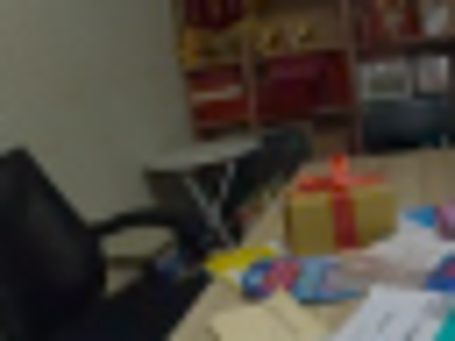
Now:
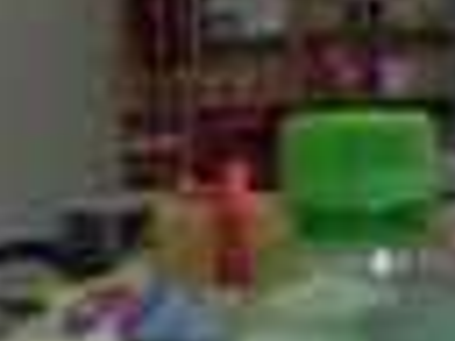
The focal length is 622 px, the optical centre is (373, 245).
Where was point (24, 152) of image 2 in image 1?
[98, 116]
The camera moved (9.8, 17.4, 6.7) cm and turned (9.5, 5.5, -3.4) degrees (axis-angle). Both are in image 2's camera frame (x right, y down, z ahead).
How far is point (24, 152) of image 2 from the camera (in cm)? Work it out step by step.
Same point in image 1: (98, 116)
Lens distortion: too large to triangulate
Estimated depth ≈ 241.5 cm
